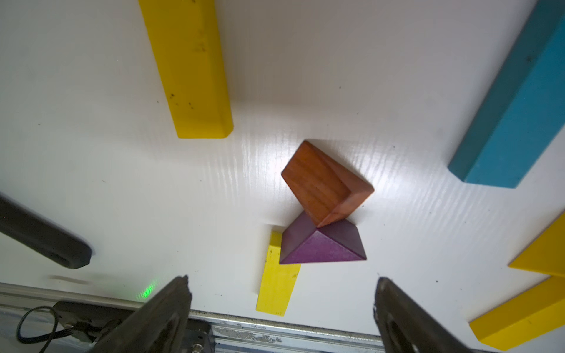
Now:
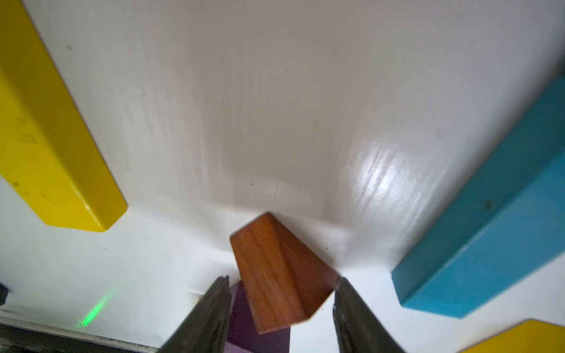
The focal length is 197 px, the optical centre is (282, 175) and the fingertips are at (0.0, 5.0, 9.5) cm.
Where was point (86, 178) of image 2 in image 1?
[220, 79]
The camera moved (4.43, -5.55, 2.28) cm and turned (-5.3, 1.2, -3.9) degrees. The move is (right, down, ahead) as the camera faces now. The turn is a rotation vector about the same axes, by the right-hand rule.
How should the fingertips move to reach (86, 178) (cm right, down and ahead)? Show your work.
In image 1: (220, 79)
Lens distortion: small
Without the rotation = (220, 79) rotated by (5.3, -1.2, 3.9) degrees = (220, 50)
Parallax in x = 220 - 86 = 134 px
Pixels from centre = 220 - 282 = -62 px
Depth = (focal length · move right - pixels from centre · move ahead) / parallax = (197 · 4.43 - (-62) · 2.28) / 134 = (872.71 - (-141.36)) / 134 = 1014.07 / 134 = 7.6 cm
Right of the camera = (x - centre x) · depth / focal length = (86 - 282) · 7.6 / 197 = -7.6 cm
Down from the camera = (y - centre y) · depth / focal length = (178 - 175) · 7.6 / 197 = 0.1 cm
From the fingertips = (right, down, depth) - fingertips = (-7.6, 0.1, 7.6) - (0.0, 5.0, 9.5) = (-7.6, -4.9, -1.9) cm
Is that point where the fingertips would close? no
